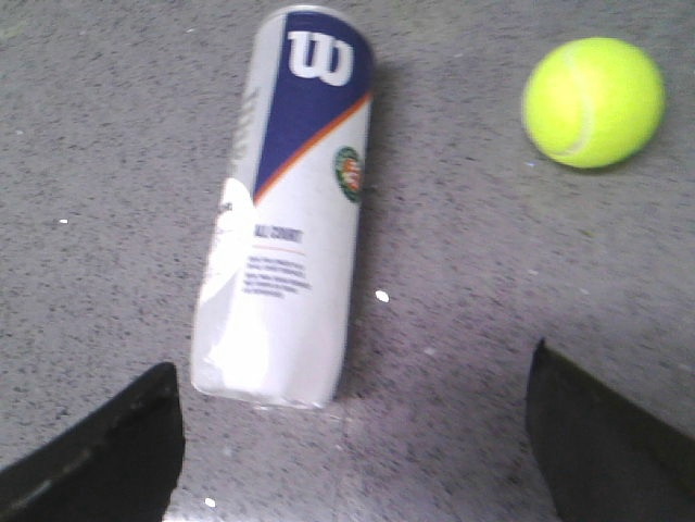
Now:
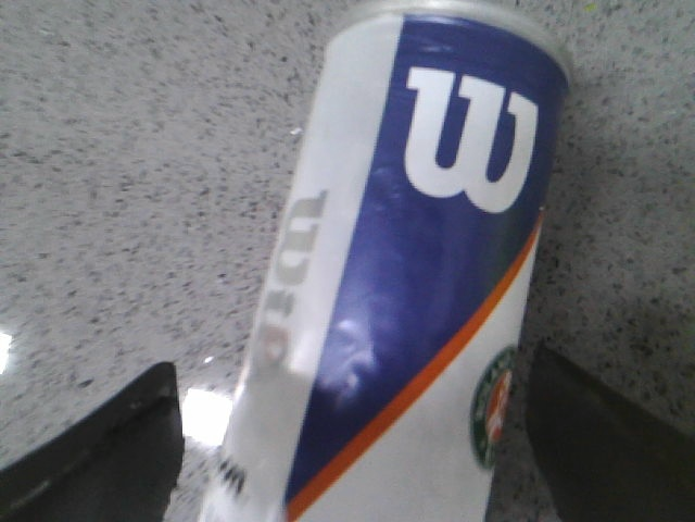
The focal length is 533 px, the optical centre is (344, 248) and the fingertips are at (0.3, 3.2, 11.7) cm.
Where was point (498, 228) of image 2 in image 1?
[339, 92]
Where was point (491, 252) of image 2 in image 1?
[336, 101]
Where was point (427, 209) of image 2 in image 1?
[302, 82]
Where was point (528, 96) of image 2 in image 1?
[346, 42]
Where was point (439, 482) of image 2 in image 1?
[320, 188]
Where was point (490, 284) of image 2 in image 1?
[336, 112]
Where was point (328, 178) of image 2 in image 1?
[259, 82]
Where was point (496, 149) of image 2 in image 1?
[331, 60]
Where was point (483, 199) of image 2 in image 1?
[328, 79]
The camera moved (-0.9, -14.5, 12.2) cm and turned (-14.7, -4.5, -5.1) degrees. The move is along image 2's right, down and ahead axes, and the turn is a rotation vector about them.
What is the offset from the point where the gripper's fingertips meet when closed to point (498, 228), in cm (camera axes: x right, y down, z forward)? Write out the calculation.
In image 1: (339, 92)
Lens distortion: small
With the camera's turn undone = (339, 92) rotated by (14.7, 4.5, 5.1) degrees = (405, -71)
Shift in y = -71 - 228 = -299 px
Pixels from centre = -71 - 248 = -319 px
Depth = (focal length · move down - pixels from centre · move ahead) / shift = (533 · (-14.5) - (-319) · 12.2) / (-299) = (-7728.5 - (-3891.8)) / (-299) = -3836.7 / (-299) = 12.8 cm
Right of the camera = (x - centre x) · depth / focal length = (498 - 344) · 12.8 / 533 = 3.7 cm
Down from the camera = (y - centre y) · depth / focal length = (228 - 248) · 12.8 / 533 = -0.5 cm
Offset = (right, down, depth) - fingertips = (3.7, -0.5, 12.8) - (0.3, 3.2, 11.7) = (3.4, -3.7, 1.1) cm
Would closing now pinch that exact spot? no
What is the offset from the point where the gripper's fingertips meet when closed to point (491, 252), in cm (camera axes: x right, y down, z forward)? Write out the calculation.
In image 1: (336, 101)
Lens distortion: small
With the camera's turn undone = (336, 101) rotated by (14.7, 4.5, 5.1) degrees = (401, -60)
Shift in y = -60 - 252 = -312 px
Pixels from centre = -60 - 248 = -308 px
Depth = (focal length · move down - pixels from centre · move ahead) / shift = (533 · (-14.5) - (-308) · 12.2) / (-312) = (-7728.5 - (-3757.6)) / (-312) = -3970.9 / (-312) = 12.7 cm
Right of the camera = (x - centre x) · depth / focal length = (491 - 344) · 12.7 / 533 = 3.5 cm
Down from the camera = (y - centre y) · depth / focal length = (252 - 248) · 12.7 / 533 = 0.1 cm
Offset = (right, down, depth) - fingertips = (3.5, 0.1, 12.7) - (0.3, 3.2, 11.7) = (3.2, -3.1, 1.0) cm
Would closing now pinch that exact spot? no
